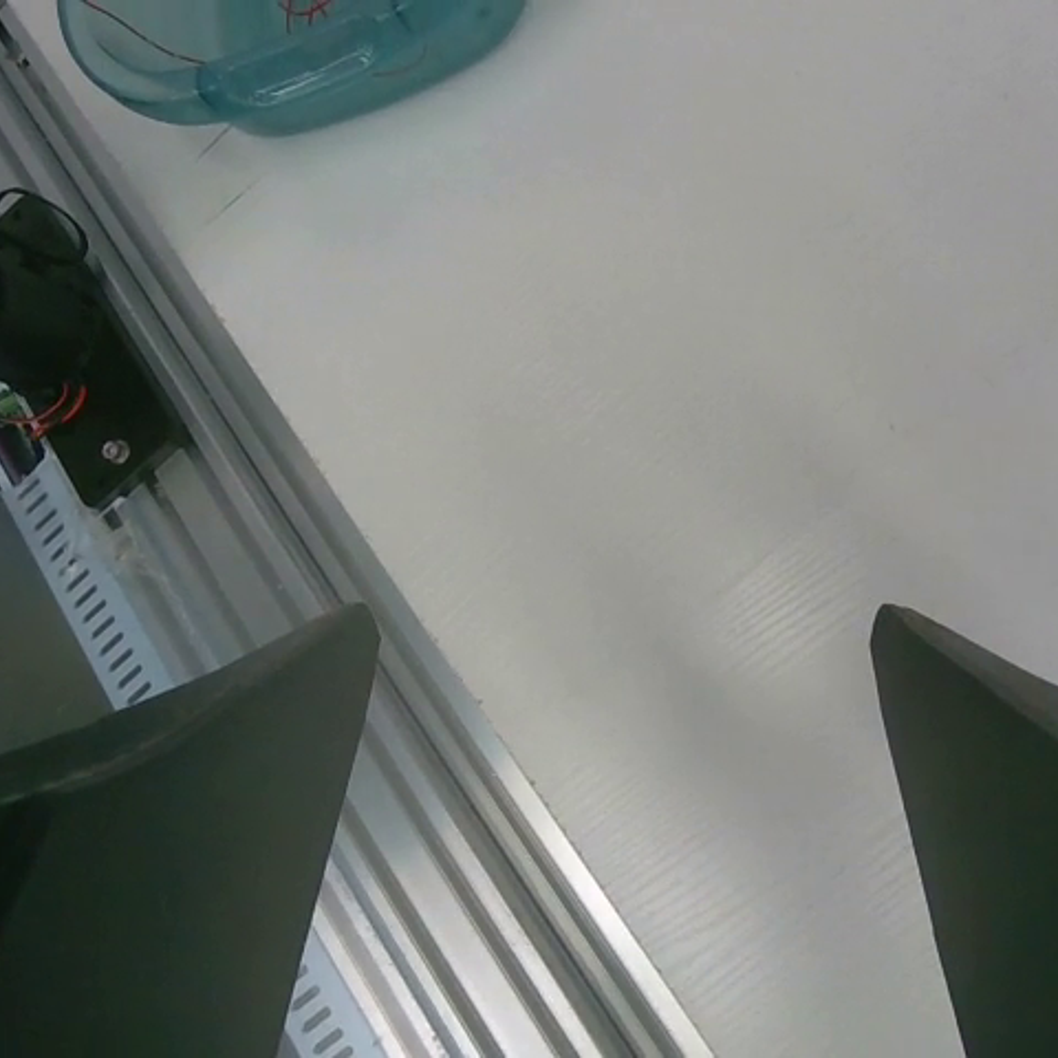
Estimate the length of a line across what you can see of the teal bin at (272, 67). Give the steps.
Real span ≈ 18.3 cm
Opposite edges: (82, 67), (463, 67)
Span in the image = 463 - 82 = 381 px
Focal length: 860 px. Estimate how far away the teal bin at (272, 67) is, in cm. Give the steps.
Distance from the camera = focal length * real span / span in the image = 860 * 18.3 / 381 = 41.3 cm
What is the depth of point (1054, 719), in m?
0.096
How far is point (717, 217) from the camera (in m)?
0.409
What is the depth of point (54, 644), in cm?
47.0
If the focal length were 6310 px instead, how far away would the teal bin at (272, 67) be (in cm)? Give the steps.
Distance from the camera = focal length * real span / span in the image = 6310 * 18.3 / 381 = 303.1 cm
